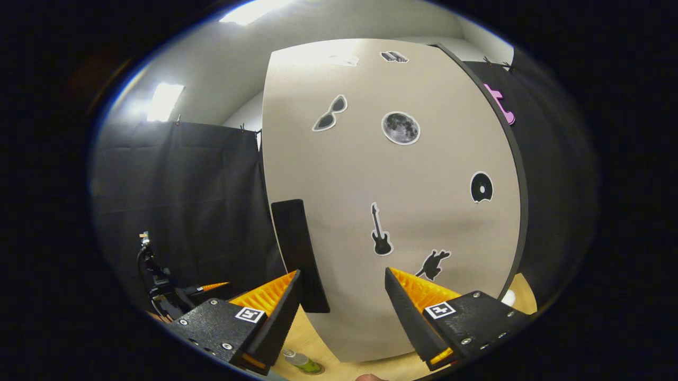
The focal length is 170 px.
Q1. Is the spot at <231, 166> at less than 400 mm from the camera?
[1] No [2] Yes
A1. 1

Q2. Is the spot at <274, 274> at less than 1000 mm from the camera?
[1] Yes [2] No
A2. 1

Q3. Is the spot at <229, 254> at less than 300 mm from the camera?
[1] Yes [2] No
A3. 2

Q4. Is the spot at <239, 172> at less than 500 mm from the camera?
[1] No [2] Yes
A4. 1

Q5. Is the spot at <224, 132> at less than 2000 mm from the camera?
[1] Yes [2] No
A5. 1

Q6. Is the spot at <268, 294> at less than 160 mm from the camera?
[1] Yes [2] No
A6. 1

